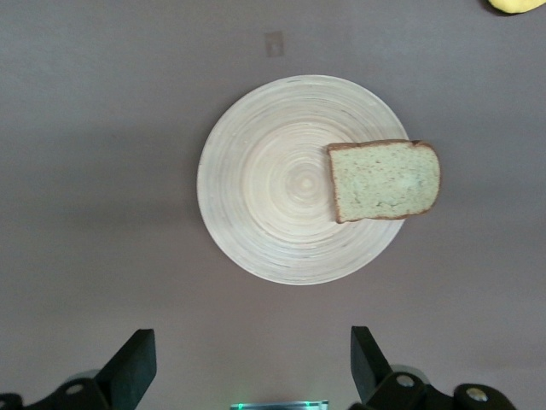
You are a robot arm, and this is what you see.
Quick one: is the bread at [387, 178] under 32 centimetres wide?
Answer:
yep
